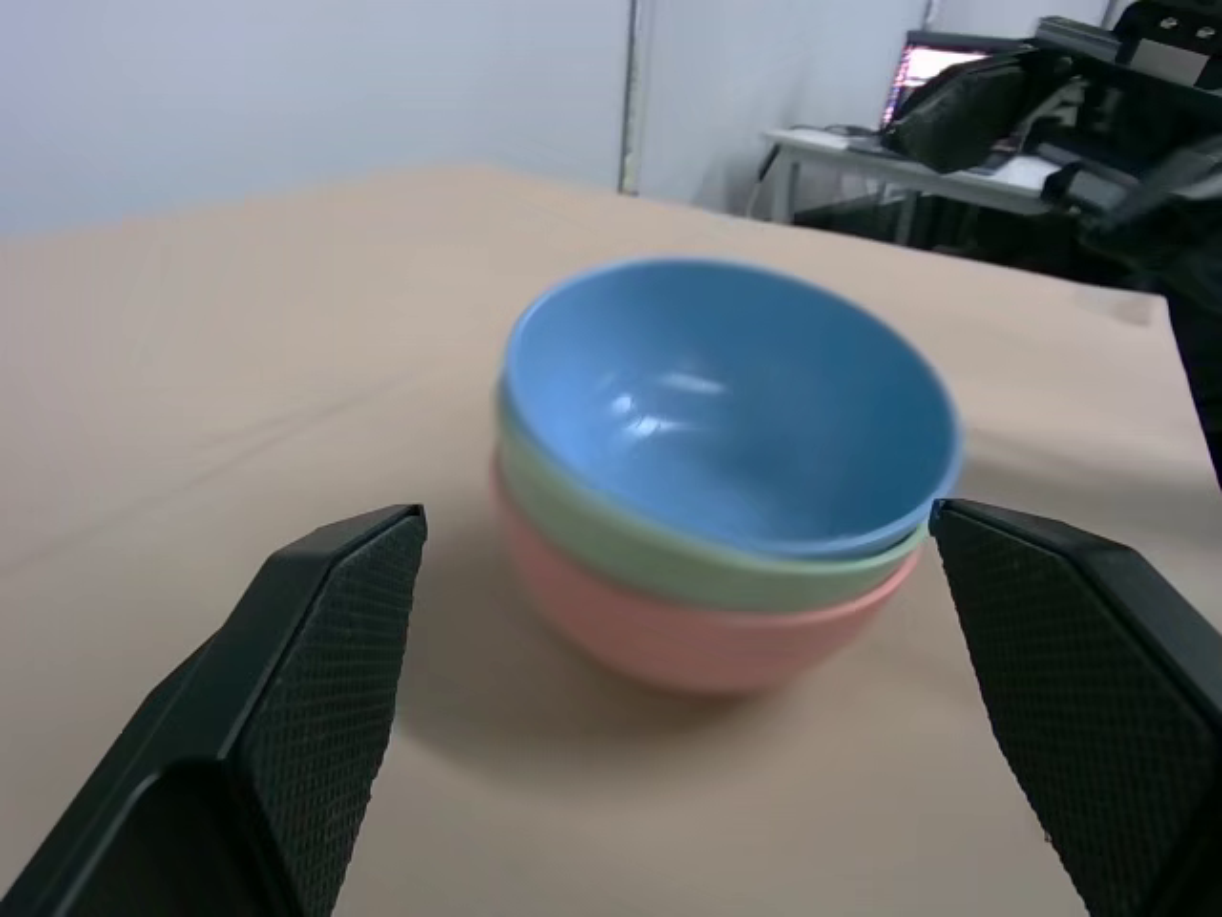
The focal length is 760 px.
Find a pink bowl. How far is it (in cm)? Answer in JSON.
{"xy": [676, 648], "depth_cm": 19.9}
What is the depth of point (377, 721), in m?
0.083
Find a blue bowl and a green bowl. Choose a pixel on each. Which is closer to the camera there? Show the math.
Blue bowl: at (732, 402), depth ≈ 28.1 cm
Green bowl: at (642, 554), depth ≈ 18.3 cm
Compare the depths: 18.3 < 28.1
Closer to the camera: green bowl
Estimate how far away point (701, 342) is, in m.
0.280
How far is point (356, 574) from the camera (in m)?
0.078
